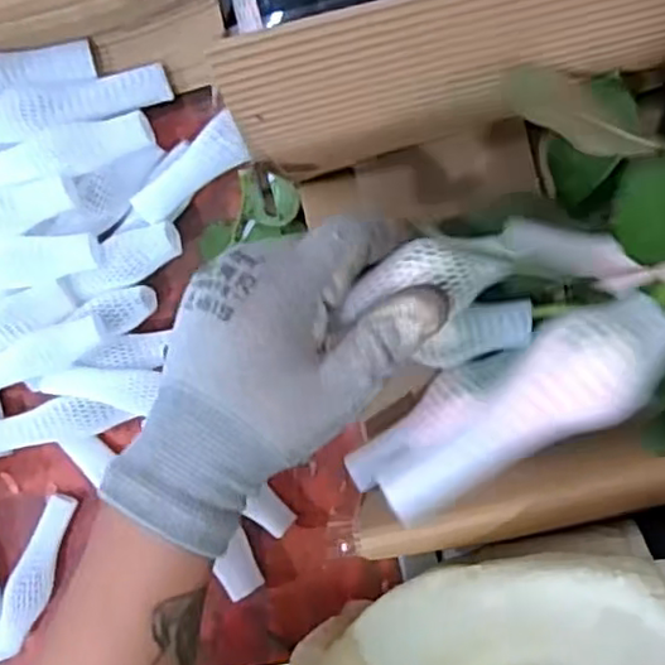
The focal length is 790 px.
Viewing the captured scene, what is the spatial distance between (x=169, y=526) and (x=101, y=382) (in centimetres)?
20.1

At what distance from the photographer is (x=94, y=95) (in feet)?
1.496

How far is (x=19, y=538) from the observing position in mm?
494

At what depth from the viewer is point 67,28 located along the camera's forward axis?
43.9cm

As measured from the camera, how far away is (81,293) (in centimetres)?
46.9

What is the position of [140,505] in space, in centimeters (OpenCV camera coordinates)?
(-7.0, 6.5, 29.0)

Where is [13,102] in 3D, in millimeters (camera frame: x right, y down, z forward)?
(-168, -118, 455)

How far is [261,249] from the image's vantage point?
0.989 ft

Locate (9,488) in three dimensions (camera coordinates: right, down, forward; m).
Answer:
(-0.197, 0.100, 0.494)

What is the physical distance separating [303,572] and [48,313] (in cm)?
21.2

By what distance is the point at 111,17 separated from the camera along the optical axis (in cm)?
43.4

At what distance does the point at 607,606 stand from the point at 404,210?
0.209 metres

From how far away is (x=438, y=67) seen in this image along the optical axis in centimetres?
28.3

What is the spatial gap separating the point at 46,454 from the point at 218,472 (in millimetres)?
238

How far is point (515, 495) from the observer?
0.296 meters

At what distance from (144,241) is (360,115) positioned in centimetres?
20.0

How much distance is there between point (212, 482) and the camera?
290 mm
